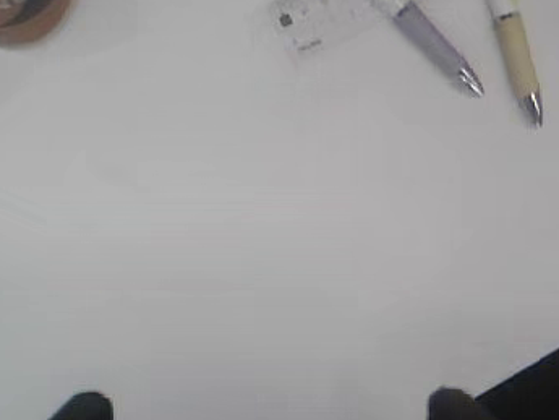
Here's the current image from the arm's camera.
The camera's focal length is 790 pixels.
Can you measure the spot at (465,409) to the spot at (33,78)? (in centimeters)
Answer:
30.5 cm
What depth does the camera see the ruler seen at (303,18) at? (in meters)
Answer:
0.376 m
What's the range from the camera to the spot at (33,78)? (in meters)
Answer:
0.367 m
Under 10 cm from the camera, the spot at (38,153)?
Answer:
no
